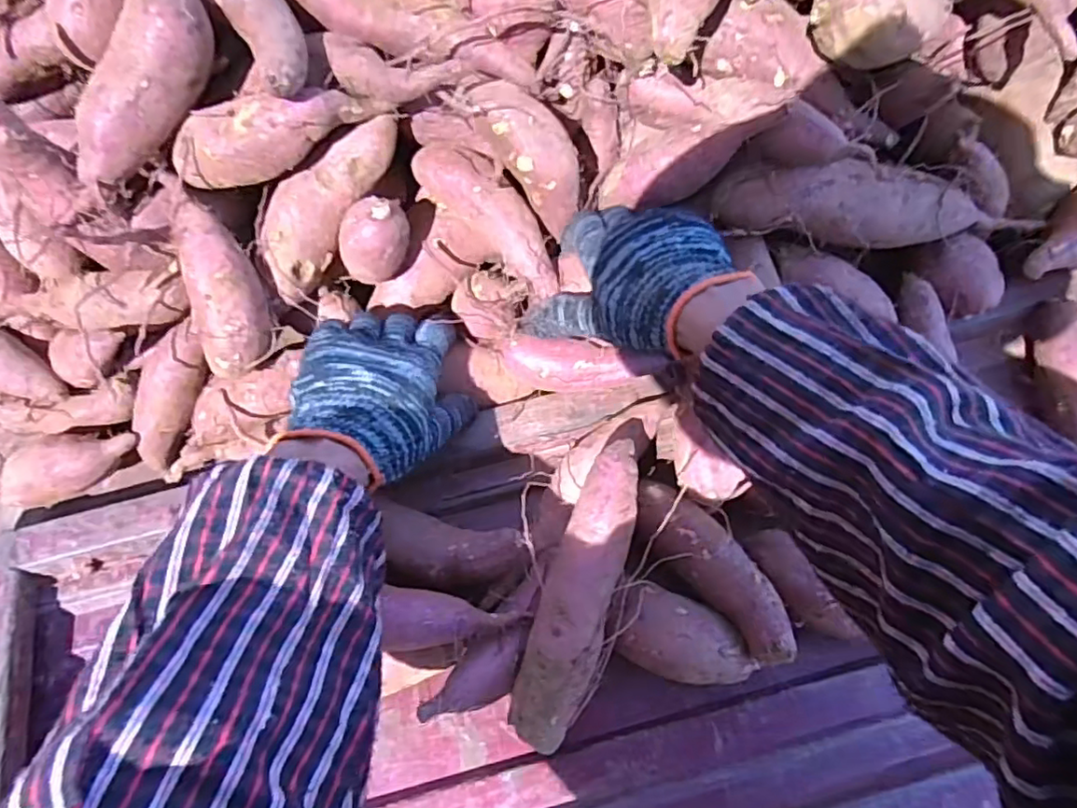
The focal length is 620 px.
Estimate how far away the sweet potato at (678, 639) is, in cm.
38.0
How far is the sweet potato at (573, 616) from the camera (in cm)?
36.4
